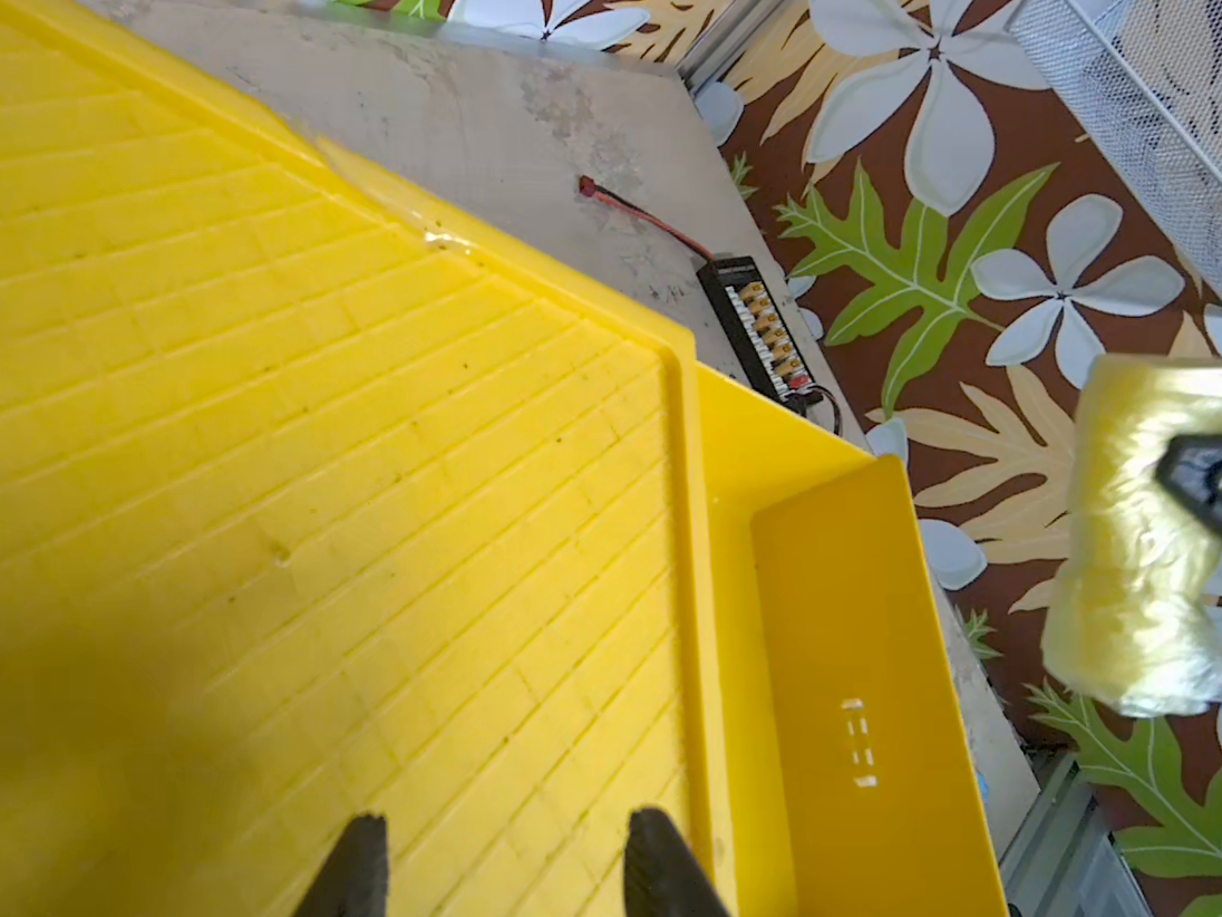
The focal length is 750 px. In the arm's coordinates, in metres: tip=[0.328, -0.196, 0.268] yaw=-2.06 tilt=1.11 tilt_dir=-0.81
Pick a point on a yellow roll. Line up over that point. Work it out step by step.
Yellow roll: at (1130, 634)
Going straight down, the gripper lands at: (400, 867)
Error right in the picture ≈ 0.237 m
Error up in the picture ≈ 0.065 m
Picture right, in the arm's axes = (cos(yaw), sin(yaw)) = (cos(-2.06), sin(-2.06)) = (-0.470, -0.883)
Picture up, in the arm's axes = (-sin(yaw), cos(yaw)) = (0.883, -0.470)
Move = error right × picture right + error up × picture up = 0.237 × (-0.470, -0.883) + 0.065 × (0.883, -0.470) = (-0.054, -0.240) m
Target = tip + move = (0.328, -0.196) + (-0.054, -0.240) = (0.274, -0.436) m
Distance to move = √((-0.054)² + (-0.240)²) = 0.246 m
Lined up before moving (within 0.02 m)? 0.246 ≥ 0.02, so no
